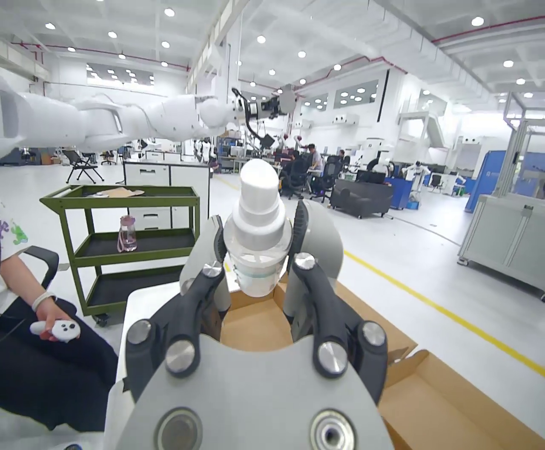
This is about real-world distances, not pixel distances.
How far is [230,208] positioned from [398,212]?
318.9 cm

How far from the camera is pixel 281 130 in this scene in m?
6.216

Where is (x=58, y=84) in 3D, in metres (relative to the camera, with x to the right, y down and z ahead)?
(-5.965, -3.862, 5.386)

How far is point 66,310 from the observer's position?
0.677m

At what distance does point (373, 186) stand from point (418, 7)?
2.896 m

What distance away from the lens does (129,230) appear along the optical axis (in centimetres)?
121.6

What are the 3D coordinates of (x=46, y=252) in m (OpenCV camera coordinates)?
(-0.855, 0.139, 0.750)

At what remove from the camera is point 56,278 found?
151.9 centimetres

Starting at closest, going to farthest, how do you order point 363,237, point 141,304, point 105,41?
point 141,304
point 363,237
point 105,41

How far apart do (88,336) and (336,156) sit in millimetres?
4635

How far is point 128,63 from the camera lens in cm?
581.4

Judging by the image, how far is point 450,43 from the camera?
3.224m

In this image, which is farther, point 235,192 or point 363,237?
point 235,192

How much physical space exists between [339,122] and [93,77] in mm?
7502

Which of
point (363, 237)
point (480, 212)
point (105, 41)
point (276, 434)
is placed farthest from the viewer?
point (105, 41)

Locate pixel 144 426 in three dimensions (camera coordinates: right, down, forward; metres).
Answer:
(-0.028, 0.049, 0.043)

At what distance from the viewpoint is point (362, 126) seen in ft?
18.487

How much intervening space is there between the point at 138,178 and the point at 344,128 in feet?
19.541

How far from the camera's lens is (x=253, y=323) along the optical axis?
0.554 metres

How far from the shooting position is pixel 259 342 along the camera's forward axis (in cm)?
50.0

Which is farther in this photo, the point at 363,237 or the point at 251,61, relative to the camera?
the point at 251,61

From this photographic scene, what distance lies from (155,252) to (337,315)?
1.276 meters

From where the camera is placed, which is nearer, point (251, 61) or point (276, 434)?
point (276, 434)
